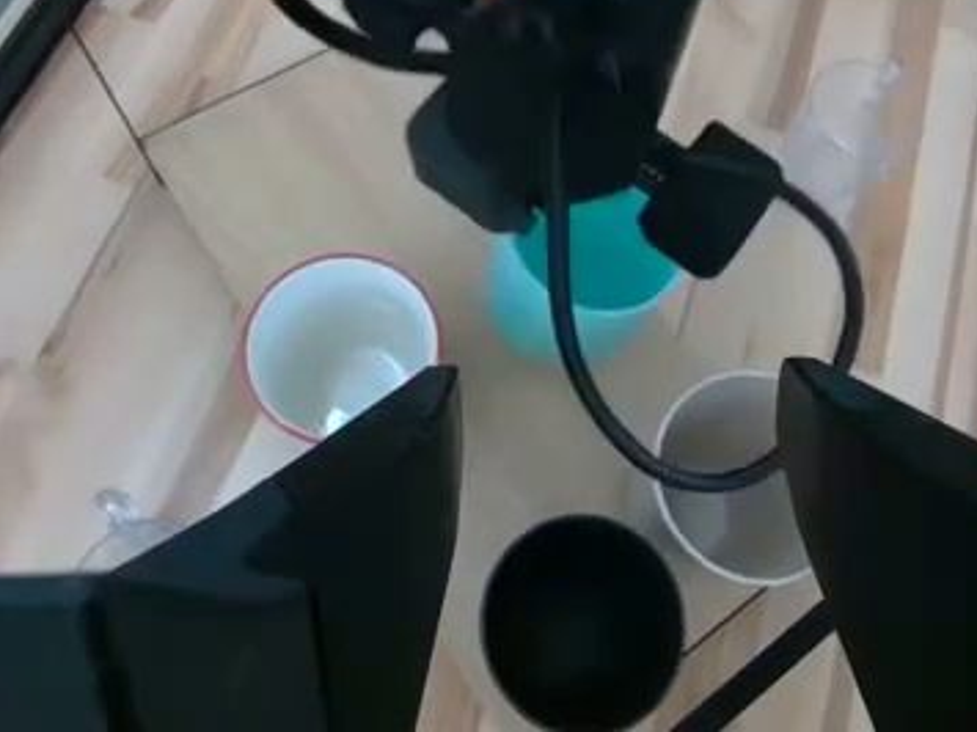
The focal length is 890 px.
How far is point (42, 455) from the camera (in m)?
0.488
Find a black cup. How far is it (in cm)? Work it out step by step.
Position in the image: (584, 617)
Opposite edges: (482, 623), (681, 623)
Apparent span = 681 - 482 = 199 px
Physical span: about 7.5 cm
Distance = focal length * physical span / apparent span = 890 * 7.5 / 199 = 33.5 cm
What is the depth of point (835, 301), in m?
0.584
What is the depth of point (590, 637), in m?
0.353
